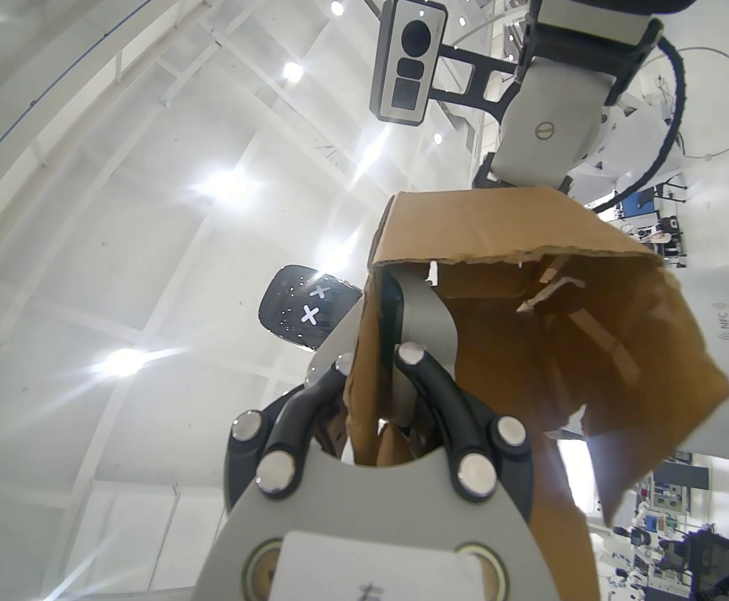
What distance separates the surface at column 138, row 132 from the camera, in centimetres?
Roughly 302 cm.

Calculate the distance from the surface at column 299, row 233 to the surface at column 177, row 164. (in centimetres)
Roughly 174 cm in a straight line.

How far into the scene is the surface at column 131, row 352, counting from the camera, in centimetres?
320 cm or so.

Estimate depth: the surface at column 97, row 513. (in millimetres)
About 2929 mm.

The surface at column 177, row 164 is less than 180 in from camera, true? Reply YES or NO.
YES.

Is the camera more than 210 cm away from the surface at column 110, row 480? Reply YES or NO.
YES.

